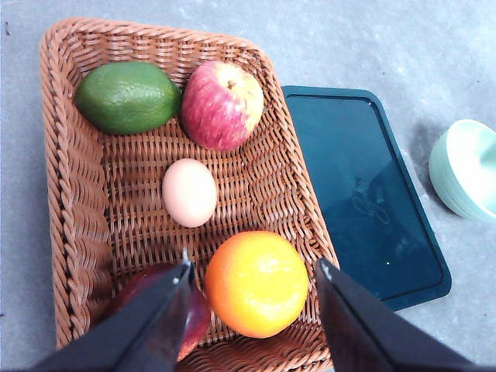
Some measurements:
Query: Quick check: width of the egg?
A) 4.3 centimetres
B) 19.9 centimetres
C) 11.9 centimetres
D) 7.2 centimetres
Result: A
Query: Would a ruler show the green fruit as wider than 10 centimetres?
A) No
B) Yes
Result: A
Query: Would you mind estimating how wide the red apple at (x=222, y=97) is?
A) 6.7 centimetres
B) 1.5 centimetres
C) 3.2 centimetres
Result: A
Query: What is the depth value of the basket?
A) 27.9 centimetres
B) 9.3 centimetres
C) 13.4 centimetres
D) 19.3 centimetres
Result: A
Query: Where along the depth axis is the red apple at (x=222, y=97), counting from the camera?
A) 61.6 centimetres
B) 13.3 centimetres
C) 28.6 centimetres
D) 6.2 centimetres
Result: C
